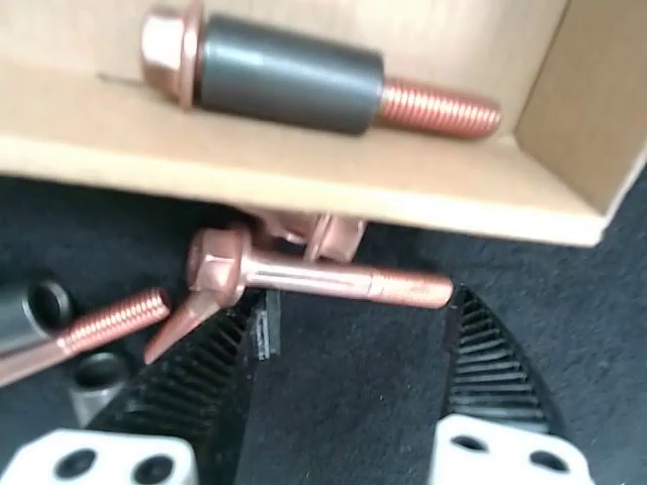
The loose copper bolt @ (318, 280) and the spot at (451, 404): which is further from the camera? The loose copper bolt @ (318, 280) is the farther one.
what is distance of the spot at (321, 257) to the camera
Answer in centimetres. Close to 12.4 centimetres.
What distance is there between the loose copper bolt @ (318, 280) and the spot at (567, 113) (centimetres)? My estimate is 7.3 centimetres.
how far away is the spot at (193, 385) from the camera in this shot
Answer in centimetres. Around 9.3 centimetres.
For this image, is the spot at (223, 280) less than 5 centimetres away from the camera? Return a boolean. false
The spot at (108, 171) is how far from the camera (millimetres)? Roughly 79 millimetres from the viewpoint.
